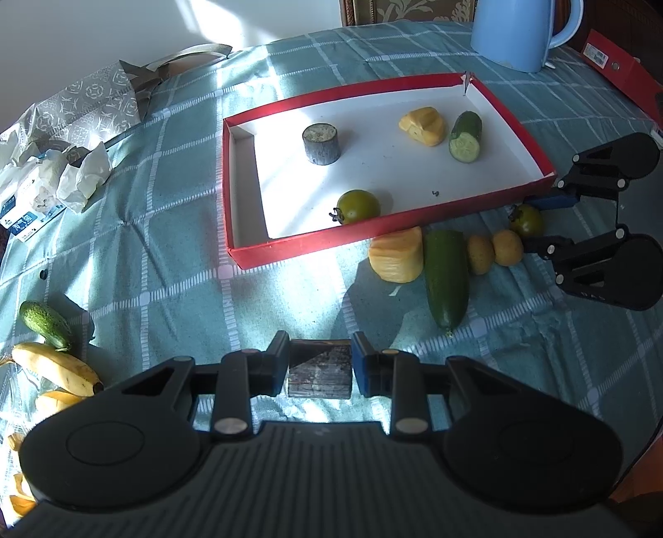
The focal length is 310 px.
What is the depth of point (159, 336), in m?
0.236
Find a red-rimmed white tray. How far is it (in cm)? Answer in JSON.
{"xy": [279, 198], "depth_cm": 28.5}
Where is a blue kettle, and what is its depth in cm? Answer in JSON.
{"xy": [512, 32], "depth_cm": 33.7}
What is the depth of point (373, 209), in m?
0.239
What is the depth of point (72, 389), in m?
0.188
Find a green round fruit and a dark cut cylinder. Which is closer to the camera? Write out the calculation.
Green round fruit: pixel (355, 206), depth ≈ 23.4 cm
Dark cut cylinder: pixel (321, 137), depth ≈ 27.3 cm
Depths: 23.4 < 27.3
Closer to the camera: green round fruit
